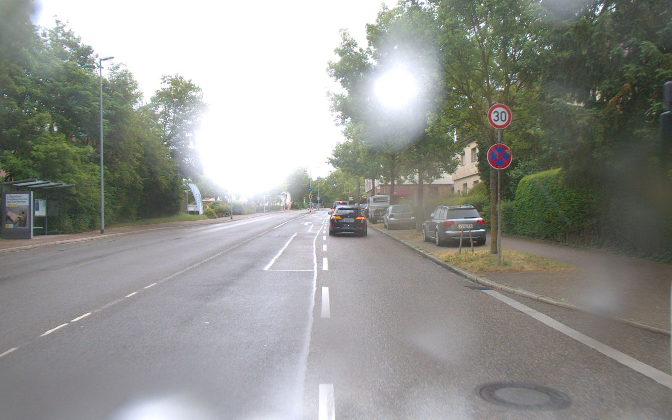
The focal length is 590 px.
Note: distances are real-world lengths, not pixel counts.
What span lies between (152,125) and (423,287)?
44.4m

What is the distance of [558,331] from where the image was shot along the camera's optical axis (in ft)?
24.3

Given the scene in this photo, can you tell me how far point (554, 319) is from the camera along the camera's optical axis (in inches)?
327

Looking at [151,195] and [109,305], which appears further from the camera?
[151,195]

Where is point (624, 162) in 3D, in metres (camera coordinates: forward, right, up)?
(13.33, 6.59, 1.03)

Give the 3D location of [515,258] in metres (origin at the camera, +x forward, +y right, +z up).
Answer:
(14.95, 4.58, -1.18)

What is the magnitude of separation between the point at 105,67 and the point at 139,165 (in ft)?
25.2

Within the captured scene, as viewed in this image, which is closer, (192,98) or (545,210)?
(545,210)

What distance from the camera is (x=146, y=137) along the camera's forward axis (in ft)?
146

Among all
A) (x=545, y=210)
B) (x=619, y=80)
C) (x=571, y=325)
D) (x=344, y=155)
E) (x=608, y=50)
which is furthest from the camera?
(x=344, y=155)

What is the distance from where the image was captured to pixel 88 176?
119ft

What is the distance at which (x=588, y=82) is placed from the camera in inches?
482

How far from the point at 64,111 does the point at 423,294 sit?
118ft

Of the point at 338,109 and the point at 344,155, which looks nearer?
the point at 338,109

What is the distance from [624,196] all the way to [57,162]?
108 ft

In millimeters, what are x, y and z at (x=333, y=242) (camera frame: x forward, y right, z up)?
(23984, -79, -1254)

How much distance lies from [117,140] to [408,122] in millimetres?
23609

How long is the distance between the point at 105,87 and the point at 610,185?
37347mm

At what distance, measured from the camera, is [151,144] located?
45146 mm

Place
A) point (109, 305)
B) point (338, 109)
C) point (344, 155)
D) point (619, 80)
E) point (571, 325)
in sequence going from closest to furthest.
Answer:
point (571, 325), point (109, 305), point (619, 80), point (338, 109), point (344, 155)

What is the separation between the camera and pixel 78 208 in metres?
36.7

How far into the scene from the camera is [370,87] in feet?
89.8

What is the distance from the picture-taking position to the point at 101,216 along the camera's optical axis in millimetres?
35930
